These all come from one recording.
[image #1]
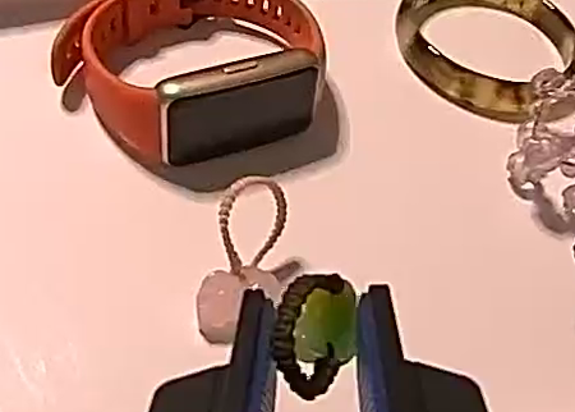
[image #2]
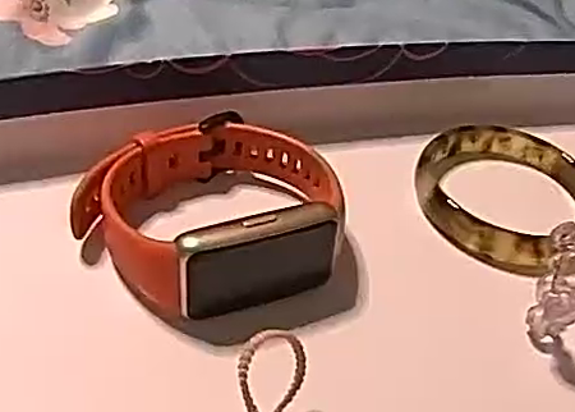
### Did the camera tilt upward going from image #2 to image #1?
no

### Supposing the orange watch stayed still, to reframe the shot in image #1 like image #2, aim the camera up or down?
up

